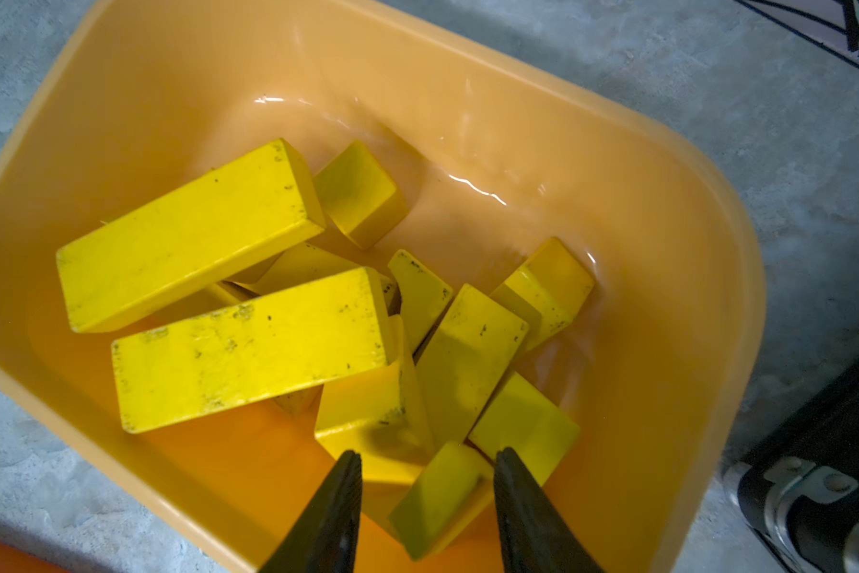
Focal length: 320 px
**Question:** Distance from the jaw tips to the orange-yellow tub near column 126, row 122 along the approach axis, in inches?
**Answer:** 4.0 in

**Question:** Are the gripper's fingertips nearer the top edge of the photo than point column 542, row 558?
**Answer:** yes

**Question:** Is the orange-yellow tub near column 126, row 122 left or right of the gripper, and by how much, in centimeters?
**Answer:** left: 13.8 cm

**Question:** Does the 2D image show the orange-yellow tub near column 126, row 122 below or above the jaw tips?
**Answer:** above

